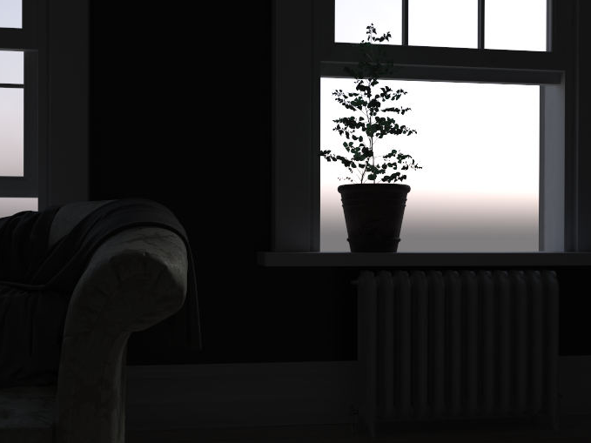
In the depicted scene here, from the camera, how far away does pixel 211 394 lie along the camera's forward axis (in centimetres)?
397

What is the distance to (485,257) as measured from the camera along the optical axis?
3.97 m

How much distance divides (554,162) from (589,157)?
0.30 meters

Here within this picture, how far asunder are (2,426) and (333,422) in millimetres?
2157

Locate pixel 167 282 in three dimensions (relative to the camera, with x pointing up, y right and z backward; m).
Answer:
(-0.18, -0.38, -2.28)

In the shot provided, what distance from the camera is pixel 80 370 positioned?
2.25m

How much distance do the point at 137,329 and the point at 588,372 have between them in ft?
9.85

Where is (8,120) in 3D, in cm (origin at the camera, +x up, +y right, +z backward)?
(50, -142, -381)

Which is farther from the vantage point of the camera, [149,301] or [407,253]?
[407,253]

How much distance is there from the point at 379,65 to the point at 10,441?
2.46 meters

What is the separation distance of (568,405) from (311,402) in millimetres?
1463

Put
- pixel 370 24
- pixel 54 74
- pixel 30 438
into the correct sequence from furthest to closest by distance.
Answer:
pixel 370 24, pixel 54 74, pixel 30 438

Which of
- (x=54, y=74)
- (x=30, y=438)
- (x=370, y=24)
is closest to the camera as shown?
(x=30, y=438)

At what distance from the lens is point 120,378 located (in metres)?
2.41

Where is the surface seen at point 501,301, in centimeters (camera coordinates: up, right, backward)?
(-40, 104, -391)

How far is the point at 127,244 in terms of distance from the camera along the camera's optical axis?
2.44 metres

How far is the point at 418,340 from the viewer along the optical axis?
3.83m

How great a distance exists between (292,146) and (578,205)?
1.61 m

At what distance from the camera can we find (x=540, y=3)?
429 cm

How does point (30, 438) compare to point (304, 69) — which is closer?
point (30, 438)

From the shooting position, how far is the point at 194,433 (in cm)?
382

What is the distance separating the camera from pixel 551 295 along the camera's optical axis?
3.95m

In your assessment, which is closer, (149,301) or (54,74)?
(149,301)
